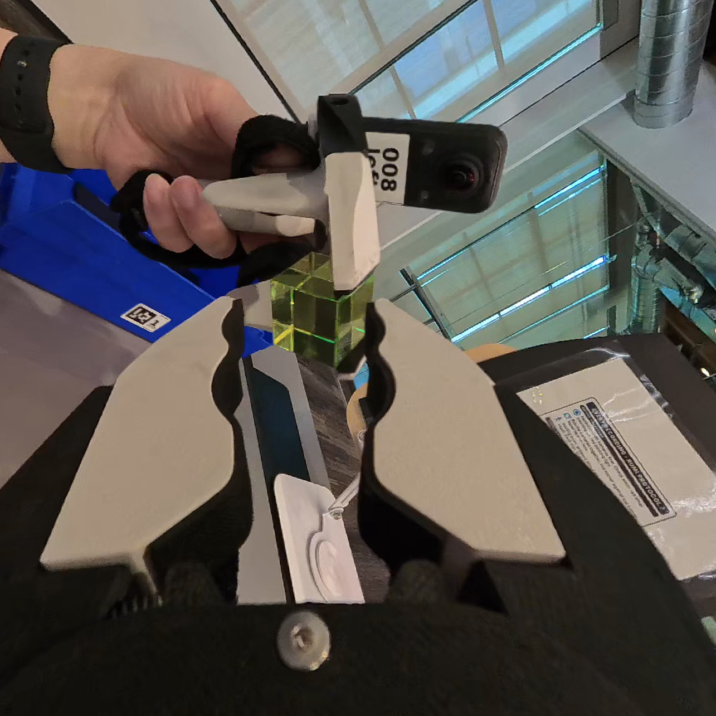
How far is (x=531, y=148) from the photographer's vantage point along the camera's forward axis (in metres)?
3.297

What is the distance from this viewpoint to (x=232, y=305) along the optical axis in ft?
0.384

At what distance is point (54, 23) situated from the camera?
1994mm

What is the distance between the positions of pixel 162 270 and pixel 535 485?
14.82 inches

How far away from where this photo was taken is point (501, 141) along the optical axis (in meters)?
0.229

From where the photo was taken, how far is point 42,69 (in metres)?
0.192

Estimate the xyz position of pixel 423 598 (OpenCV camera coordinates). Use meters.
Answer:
(0.008, 0.030, 0.061)

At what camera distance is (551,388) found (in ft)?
1.765

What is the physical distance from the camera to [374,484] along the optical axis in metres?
0.075

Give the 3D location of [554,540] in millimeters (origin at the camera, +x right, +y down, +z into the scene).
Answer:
(27, 25, 70)

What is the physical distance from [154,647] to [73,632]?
13 millimetres

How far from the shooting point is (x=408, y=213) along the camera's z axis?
350.6cm

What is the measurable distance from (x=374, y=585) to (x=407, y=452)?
2.414 feet

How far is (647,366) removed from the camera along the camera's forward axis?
22.67 inches

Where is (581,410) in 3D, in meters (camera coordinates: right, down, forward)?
(0.235, 0.052, 0.520)

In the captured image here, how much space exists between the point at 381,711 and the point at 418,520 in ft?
0.085
